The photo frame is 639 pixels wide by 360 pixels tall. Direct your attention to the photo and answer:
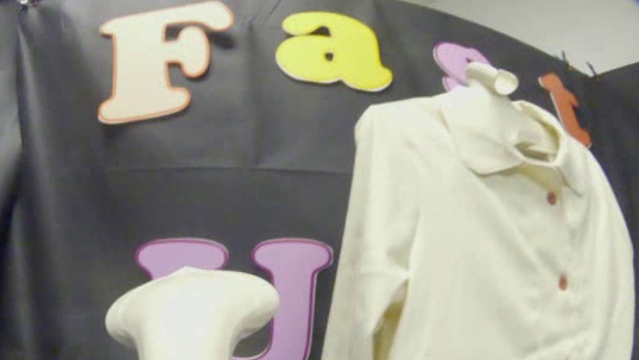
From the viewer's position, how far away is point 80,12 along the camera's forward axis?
2.311 ft

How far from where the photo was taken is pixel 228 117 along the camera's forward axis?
0.696 meters

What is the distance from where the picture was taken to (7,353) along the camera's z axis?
40.4 cm

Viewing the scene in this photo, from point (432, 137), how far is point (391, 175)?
7.8 cm

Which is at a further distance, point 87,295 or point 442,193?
point 87,295

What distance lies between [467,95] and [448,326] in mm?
302

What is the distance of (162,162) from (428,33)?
2.565 feet

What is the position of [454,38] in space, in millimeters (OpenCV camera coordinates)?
(405, -473, 979)

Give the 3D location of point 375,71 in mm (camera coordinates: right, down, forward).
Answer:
(137, -276, 829)

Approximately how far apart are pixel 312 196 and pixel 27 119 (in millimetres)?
552

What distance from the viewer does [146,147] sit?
0.643 meters

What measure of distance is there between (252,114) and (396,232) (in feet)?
1.519

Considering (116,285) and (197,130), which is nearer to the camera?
(116,285)

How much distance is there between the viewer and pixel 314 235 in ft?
2.168

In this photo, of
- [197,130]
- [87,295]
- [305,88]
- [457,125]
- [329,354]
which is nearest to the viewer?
[329,354]

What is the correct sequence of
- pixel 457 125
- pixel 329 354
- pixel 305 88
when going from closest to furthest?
pixel 329 354 < pixel 457 125 < pixel 305 88

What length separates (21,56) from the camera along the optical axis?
62.1 cm

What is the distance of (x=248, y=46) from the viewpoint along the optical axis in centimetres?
76.9

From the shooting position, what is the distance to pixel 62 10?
27.42 inches

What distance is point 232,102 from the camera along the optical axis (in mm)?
708

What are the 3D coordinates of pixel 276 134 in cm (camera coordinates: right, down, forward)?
(-7.4, -9.5, 70.7)

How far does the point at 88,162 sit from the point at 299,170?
14.83 inches

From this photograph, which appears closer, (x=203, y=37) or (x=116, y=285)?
(x=116, y=285)
